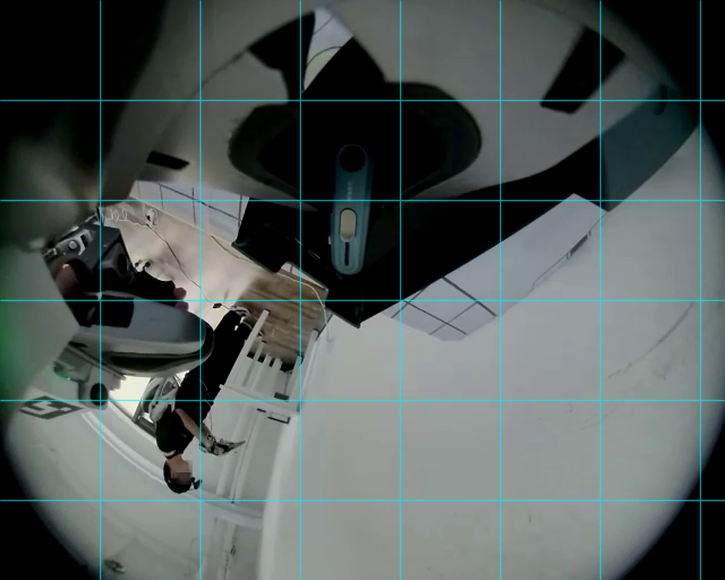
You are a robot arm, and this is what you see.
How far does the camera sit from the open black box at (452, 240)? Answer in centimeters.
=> 11.0
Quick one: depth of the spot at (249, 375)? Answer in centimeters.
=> 179.5
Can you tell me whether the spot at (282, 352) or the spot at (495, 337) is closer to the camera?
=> spot at (495, 337)
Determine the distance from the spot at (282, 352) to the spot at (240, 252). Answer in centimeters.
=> 215.1
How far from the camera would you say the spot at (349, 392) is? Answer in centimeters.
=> 48.2
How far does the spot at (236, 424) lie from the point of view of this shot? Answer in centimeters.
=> 147.8
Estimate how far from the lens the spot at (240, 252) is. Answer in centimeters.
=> 11.2
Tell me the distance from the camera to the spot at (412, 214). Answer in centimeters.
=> 13.0
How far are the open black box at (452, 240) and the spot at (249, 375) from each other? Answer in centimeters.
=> 248.2
